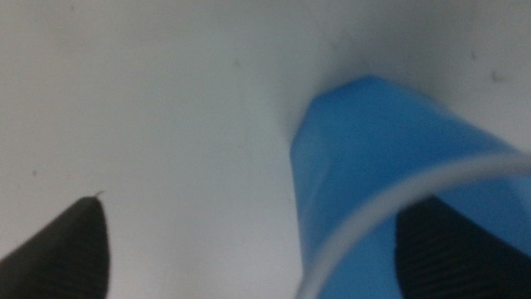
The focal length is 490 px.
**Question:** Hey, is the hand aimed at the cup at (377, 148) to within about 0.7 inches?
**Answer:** no

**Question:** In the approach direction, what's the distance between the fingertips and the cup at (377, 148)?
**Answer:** 1.2 inches

